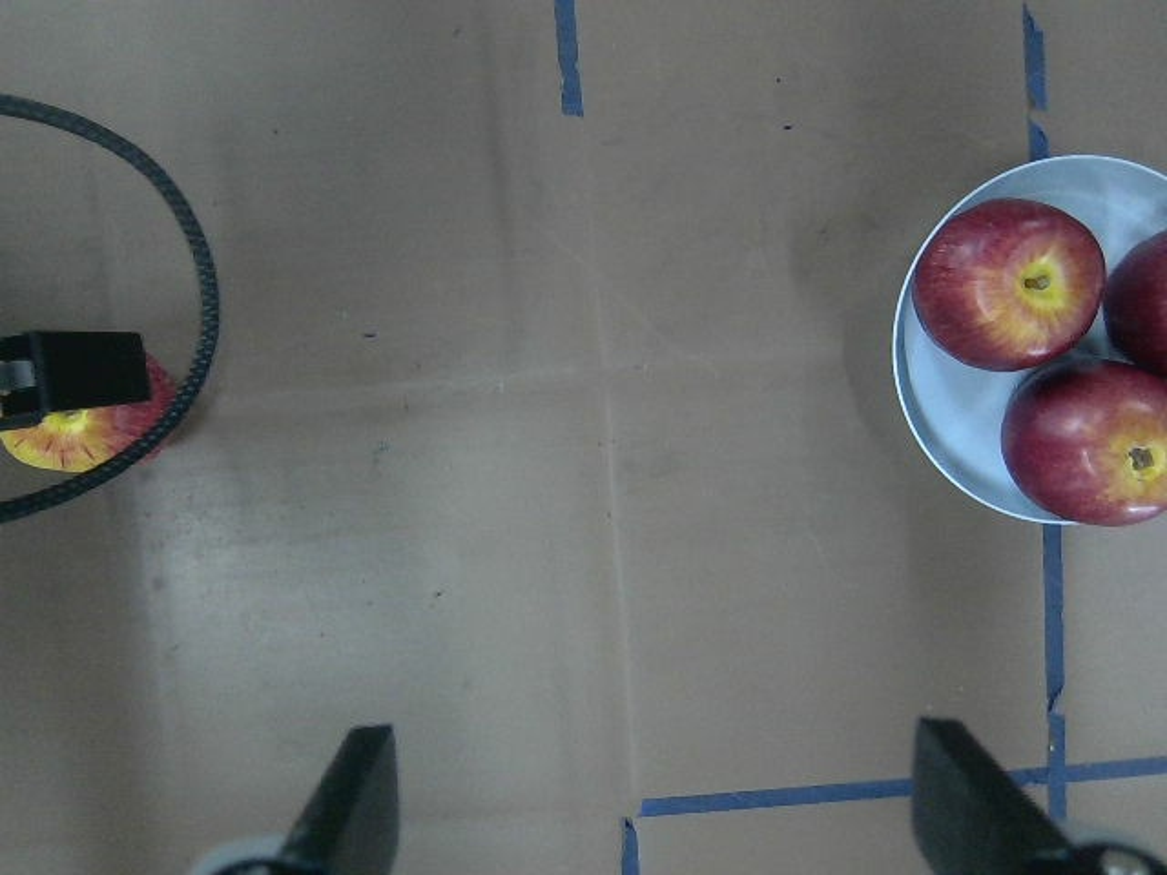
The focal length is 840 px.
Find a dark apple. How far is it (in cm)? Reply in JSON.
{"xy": [1136, 287], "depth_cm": 38.7}
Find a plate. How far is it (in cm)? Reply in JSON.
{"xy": [954, 401], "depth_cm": 42.5}
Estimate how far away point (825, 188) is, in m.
0.43
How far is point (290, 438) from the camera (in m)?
0.44
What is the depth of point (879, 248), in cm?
43.1
